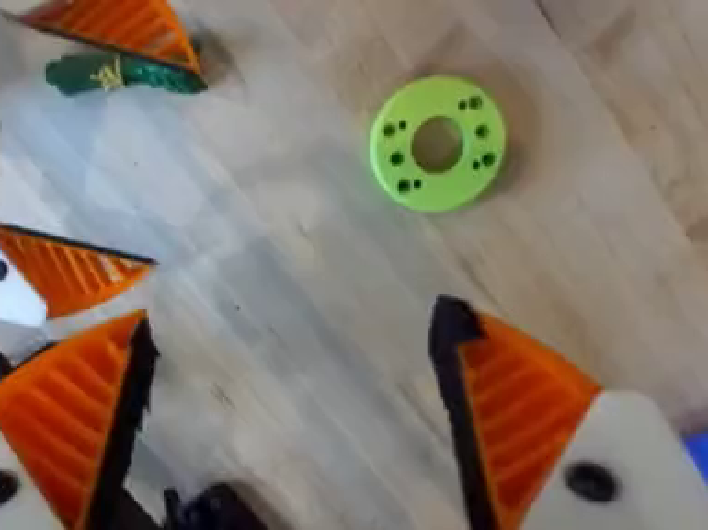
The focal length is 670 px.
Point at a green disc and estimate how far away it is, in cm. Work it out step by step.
Pixel: (447, 98)
Edges: (370, 143), (504, 143)
Apparent size = 504 - 370 = 134 px
Real size ≈ 9.0 cm
Depth = focal length * real size / apparent size = 670 * 9.0 / 134 = 45.0 cm
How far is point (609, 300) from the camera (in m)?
0.495
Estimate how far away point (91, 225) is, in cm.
48.9
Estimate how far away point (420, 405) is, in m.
0.517
